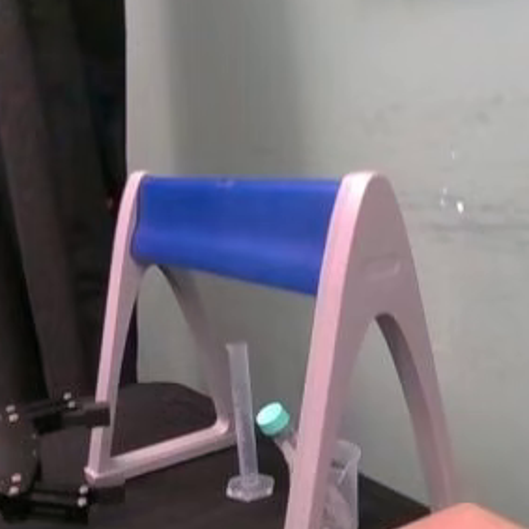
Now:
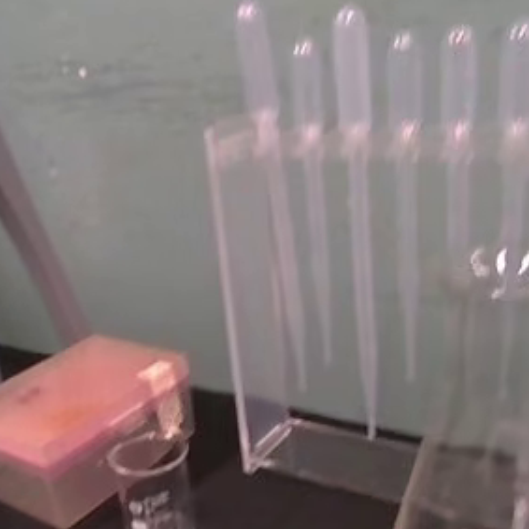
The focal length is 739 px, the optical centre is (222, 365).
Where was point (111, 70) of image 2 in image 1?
[492, 209]
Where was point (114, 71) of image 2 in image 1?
[496, 212]
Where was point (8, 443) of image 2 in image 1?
out of view
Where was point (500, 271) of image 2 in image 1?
out of view
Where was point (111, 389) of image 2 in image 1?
out of view
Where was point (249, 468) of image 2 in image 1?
out of view
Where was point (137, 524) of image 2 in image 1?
out of view
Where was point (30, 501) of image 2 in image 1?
out of view
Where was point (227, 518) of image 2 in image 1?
out of view
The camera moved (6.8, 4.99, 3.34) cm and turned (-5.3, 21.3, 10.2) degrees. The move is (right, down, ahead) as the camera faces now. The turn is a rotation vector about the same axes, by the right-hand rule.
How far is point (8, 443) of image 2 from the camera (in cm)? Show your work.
Same point in image 1: out of view, so can't triangulate
Estimated depth ≈ 38.8 cm
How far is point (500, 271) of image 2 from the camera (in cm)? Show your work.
Same point in image 1: out of view, so can't triangulate
Estimated depth ≈ 25.4 cm
